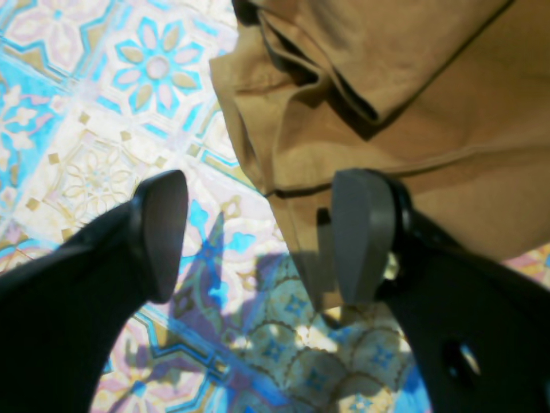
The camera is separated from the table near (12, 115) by 22.1 centimeters.
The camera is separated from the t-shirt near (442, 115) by 18.1 centimeters.
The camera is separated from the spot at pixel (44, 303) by 5.6 centimeters.
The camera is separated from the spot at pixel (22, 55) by 22.7 centimeters.
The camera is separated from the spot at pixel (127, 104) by 21.2 centimeters.
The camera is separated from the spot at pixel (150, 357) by 18.7 centimeters.
